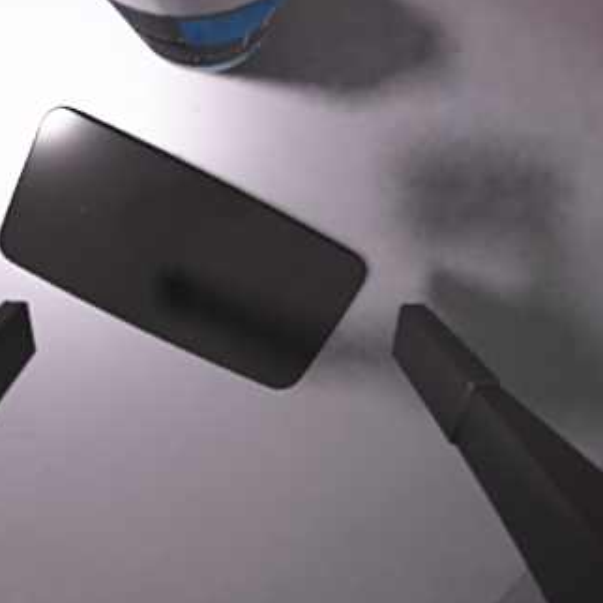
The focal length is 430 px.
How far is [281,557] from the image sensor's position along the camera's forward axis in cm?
26.9

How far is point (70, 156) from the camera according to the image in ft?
0.472

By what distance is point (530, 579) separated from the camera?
68.94 inches

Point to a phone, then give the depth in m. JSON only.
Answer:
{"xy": [175, 250], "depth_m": 0.167}

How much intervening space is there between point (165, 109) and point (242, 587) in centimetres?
32.2

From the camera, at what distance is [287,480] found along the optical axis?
23.7cm

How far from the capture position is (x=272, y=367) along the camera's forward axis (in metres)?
0.196

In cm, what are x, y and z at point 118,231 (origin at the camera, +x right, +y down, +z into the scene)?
(-7.3, -2.7, 15.9)

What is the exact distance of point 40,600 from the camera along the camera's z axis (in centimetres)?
26.9

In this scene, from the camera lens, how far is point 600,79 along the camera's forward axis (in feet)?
0.599

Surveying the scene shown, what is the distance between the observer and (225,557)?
0.261 m

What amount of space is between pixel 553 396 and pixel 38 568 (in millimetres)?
392

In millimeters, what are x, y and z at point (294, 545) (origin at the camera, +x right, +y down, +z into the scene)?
(3, 167, 265)

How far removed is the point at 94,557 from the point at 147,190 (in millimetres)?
261
